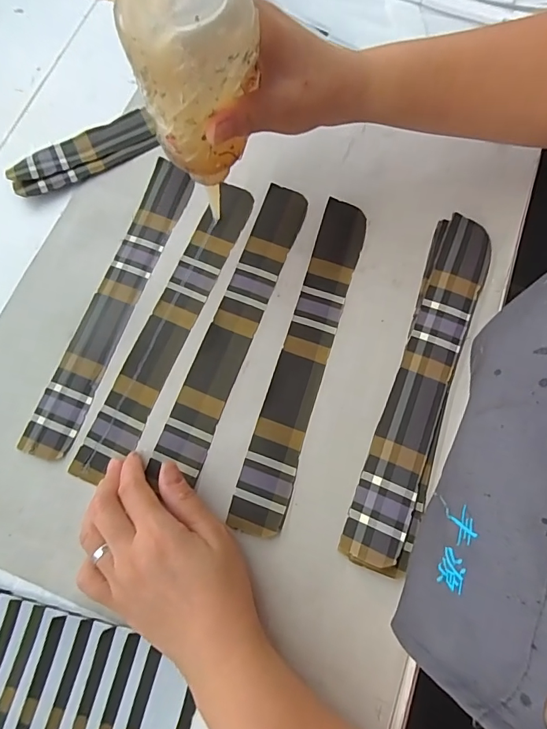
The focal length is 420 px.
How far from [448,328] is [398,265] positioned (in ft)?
0.21

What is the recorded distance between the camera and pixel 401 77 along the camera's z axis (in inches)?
10.90

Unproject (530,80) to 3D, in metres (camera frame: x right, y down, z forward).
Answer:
(0.171, -0.189, 0.280)

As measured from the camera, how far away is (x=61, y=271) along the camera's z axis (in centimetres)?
34.6

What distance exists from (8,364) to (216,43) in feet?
0.87

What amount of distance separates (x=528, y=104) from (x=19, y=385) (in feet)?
1.37

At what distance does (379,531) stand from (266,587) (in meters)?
0.08

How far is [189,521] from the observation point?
0.26 metres

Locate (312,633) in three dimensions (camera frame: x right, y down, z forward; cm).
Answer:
(2.4, 16.6, 26.0)

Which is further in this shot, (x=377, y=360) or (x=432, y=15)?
(x=432, y=15)

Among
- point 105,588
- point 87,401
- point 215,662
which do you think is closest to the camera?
point 215,662

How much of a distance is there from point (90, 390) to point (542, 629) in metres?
0.30

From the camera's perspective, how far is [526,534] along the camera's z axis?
6.77 inches

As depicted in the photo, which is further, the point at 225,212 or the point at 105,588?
the point at 225,212

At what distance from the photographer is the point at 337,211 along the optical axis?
0.34 m

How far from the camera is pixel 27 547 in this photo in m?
0.28

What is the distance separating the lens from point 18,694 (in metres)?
0.26

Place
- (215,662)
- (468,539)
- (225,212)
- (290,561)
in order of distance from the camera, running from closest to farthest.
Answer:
(468,539), (215,662), (290,561), (225,212)

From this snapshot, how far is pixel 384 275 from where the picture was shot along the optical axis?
33.1 centimetres

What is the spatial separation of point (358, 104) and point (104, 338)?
0.25m

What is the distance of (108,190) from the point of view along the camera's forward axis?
1.199ft

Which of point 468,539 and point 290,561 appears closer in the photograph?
point 468,539

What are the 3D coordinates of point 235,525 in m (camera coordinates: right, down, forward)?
(-0.026, 0.109, 0.283)
